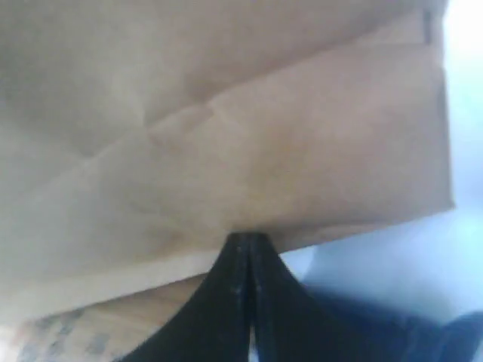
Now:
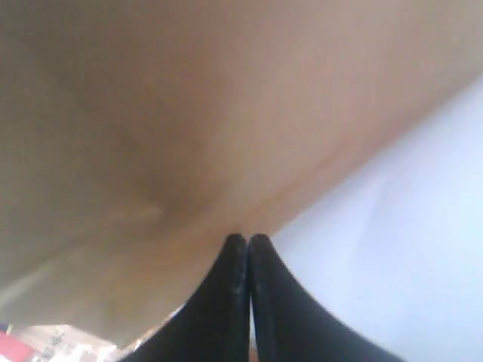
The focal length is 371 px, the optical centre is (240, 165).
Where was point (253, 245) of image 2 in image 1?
on the gripper
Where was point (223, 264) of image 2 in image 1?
on the gripper
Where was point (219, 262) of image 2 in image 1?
on the gripper
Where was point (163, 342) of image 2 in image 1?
on the gripper
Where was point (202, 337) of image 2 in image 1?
on the gripper
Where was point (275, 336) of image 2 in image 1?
on the gripper
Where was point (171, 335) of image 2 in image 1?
on the gripper
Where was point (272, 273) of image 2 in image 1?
on the gripper
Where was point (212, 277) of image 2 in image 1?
on the gripper
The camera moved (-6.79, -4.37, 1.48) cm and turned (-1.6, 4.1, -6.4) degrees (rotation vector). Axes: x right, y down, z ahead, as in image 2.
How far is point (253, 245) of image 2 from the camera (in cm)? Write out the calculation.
Match in image 1: it moves with the camera, so can't triangulate
Estimated depth ≈ 10.7 cm
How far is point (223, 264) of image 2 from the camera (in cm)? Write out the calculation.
Match in image 1: it moves with the camera, so can't triangulate
Estimated depth ≈ 9.6 cm
